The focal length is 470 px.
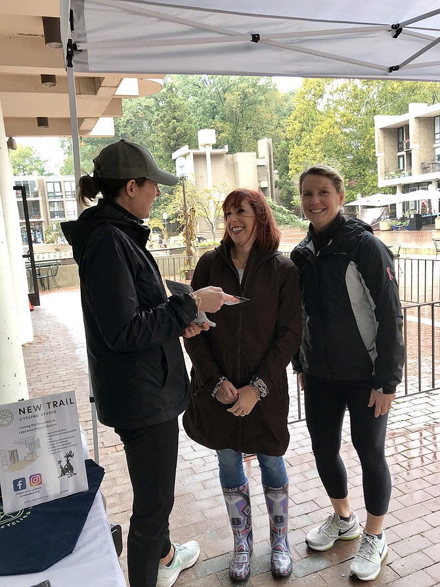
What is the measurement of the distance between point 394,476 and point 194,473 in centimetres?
145

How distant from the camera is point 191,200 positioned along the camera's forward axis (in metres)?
25.2

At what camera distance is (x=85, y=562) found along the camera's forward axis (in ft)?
3.96

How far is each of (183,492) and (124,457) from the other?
799 millimetres

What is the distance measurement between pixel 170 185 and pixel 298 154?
44.4m

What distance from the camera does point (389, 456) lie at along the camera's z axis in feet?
11.8

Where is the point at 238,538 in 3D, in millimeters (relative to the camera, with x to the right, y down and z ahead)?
(91, 1227, 2348)

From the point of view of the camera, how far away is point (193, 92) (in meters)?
61.0

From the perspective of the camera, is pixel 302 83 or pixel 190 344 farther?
pixel 302 83

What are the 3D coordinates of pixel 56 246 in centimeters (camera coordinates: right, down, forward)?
(-1057, -302, 3027)

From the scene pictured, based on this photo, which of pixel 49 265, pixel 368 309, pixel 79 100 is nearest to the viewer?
pixel 368 309

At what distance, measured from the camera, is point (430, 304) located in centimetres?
484

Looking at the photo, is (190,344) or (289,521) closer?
(190,344)

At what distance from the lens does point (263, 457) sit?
2.26 metres

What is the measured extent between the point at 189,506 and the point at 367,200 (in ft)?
79.0

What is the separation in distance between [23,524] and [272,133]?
195ft

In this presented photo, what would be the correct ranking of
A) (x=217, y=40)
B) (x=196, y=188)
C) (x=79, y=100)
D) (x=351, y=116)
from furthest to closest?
1. (x=351, y=116)
2. (x=196, y=188)
3. (x=79, y=100)
4. (x=217, y=40)

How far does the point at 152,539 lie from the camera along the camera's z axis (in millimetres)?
1885

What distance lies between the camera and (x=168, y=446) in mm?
1841

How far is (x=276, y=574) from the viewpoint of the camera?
7.57 feet

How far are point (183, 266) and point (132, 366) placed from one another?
56.0 feet

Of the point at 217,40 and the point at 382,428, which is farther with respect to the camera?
the point at 217,40

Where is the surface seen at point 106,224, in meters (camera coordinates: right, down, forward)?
(-0.41, -0.25, 1.68)
